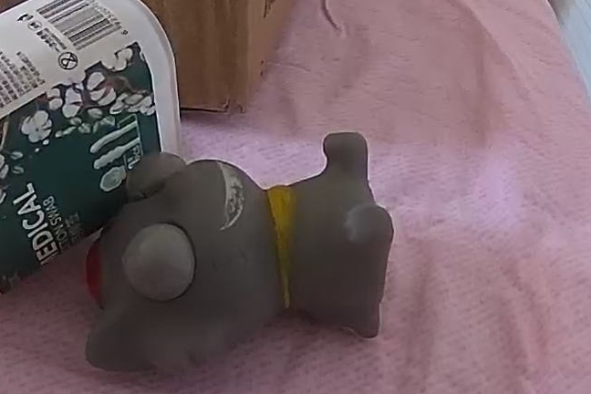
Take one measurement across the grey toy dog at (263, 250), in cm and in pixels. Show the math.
Actual size ~ 7.2 cm
Edge pixels: (86, 271), (393, 236)
Size in pixels = sqrt((393 - 86)**2 + (271 - 236)**2) = 309 px
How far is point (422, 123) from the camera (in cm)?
24.1
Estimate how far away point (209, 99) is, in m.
0.223
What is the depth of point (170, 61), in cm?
15.3
